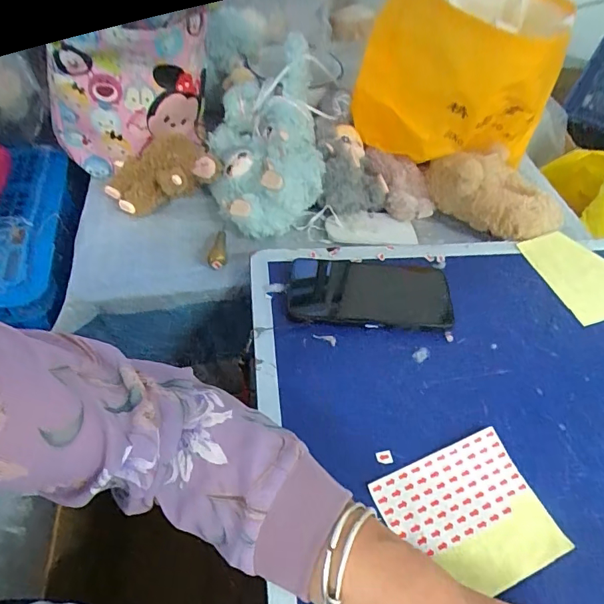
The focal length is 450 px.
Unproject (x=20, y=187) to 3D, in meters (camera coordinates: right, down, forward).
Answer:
(-0.352, -0.142, 0.564)

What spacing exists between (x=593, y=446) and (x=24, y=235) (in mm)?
620

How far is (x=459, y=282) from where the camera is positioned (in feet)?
1.623

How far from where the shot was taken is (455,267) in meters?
0.512

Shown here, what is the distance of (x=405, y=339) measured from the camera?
440 mm

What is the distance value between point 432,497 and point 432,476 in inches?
0.63

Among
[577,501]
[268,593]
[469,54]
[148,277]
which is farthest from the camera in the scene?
[148,277]

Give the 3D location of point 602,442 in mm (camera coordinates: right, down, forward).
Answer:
(264, 123, 398)

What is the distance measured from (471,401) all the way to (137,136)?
482 millimetres

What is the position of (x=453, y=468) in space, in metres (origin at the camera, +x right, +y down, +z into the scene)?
(0.123, 0.136, 0.368)

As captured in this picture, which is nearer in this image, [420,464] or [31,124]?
[420,464]

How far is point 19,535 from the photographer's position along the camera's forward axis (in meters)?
0.618

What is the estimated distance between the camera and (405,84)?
1.674 feet

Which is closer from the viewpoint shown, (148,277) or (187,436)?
(187,436)

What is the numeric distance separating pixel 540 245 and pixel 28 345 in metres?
0.520

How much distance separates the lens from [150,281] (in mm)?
493

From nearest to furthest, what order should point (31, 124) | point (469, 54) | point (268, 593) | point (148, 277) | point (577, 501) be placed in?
point (268, 593), point (577, 501), point (469, 54), point (148, 277), point (31, 124)

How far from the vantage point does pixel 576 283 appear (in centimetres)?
50.4

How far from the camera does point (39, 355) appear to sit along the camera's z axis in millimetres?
257

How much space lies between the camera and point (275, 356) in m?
0.418

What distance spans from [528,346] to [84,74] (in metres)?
0.552

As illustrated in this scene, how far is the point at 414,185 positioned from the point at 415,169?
3.4cm

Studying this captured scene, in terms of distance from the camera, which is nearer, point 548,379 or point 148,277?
point 548,379
